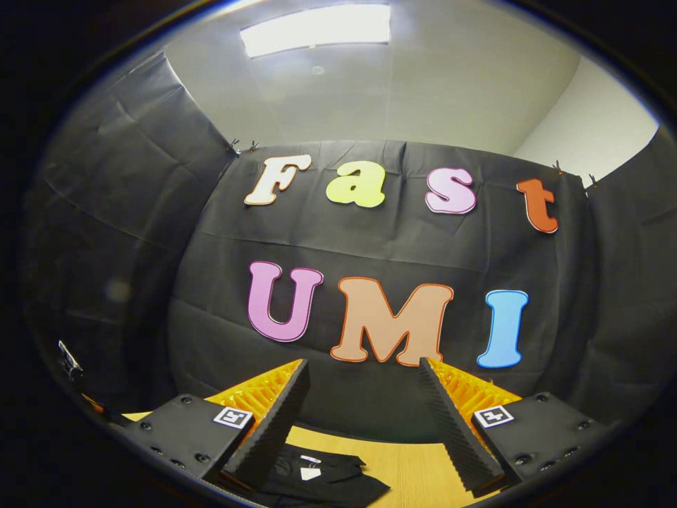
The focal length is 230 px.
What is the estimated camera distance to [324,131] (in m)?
2.042

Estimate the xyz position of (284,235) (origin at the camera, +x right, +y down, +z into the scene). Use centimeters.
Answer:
(-19.5, -8.0, 82.5)

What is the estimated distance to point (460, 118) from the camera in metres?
1.559

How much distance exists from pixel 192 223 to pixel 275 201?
1.467 feet

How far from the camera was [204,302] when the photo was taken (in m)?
0.772

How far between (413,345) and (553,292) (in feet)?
1.798

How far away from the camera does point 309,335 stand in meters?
0.679

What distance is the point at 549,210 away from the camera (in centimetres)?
62.5

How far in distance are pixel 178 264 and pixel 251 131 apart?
1951 mm

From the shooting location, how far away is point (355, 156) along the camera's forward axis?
91.5 centimetres

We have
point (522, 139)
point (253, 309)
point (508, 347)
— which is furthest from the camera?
point (522, 139)

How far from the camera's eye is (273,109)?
1.753 meters

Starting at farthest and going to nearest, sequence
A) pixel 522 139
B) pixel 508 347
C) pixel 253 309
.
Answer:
pixel 522 139
pixel 253 309
pixel 508 347

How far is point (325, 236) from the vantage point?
0.795 meters

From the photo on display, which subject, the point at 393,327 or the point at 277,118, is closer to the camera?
the point at 393,327

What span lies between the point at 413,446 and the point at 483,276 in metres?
0.675

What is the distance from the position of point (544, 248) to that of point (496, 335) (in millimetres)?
409

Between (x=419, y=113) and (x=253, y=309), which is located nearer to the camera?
(x=253, y=309)

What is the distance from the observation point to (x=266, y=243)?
824mm

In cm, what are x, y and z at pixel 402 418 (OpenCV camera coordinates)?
(18.1, 55.6, 51.2)

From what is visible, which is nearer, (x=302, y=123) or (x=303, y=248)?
(x=303, y=248)

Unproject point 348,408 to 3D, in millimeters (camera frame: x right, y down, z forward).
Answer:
(17, 530, 562)

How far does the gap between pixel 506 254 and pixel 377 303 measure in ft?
1.554
